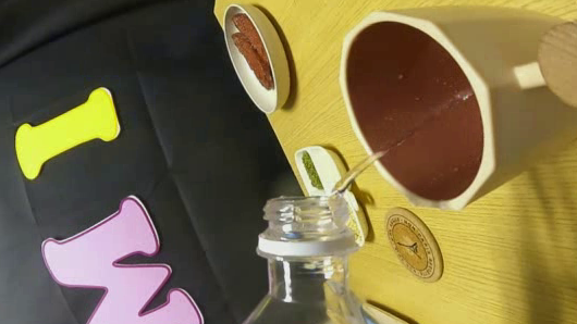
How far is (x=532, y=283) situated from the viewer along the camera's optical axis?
0.226 m

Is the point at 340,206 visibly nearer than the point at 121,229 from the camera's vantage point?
Yes

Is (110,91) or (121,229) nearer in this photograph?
(121,229)

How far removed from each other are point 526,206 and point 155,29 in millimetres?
982

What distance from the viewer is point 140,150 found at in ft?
2.555

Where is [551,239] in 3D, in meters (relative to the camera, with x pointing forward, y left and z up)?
(0.200, -0.188, -0.053)

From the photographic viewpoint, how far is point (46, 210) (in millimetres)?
711

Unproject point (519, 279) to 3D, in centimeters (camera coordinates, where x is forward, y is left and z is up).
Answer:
(24.1, -19.7, -10.5)

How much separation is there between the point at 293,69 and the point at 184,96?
40.8 centimetres

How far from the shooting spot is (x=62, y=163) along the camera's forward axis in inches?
29.48

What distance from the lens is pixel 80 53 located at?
844mm

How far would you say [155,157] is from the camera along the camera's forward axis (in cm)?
77.7

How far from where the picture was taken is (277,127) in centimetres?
72.5

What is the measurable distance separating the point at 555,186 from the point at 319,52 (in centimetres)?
32.5

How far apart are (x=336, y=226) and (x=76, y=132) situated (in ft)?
2.827

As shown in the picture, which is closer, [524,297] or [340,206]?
[340,206]

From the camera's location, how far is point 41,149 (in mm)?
753
